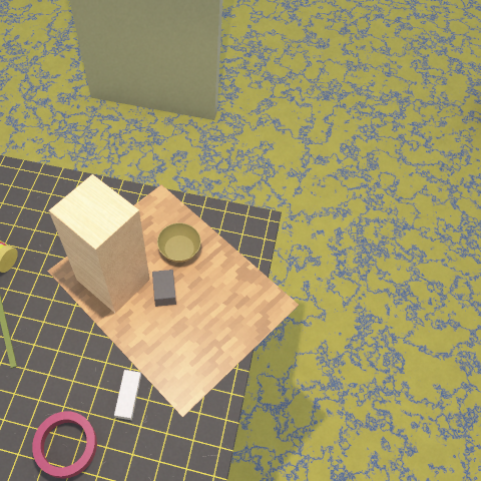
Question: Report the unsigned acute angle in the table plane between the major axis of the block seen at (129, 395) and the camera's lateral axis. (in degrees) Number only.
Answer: 83

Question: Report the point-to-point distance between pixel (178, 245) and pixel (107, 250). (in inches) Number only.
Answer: 10.7

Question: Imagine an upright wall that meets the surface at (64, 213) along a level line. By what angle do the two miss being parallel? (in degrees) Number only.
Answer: 89

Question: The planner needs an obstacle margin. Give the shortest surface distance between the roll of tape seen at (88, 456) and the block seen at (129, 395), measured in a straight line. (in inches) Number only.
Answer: 1.6

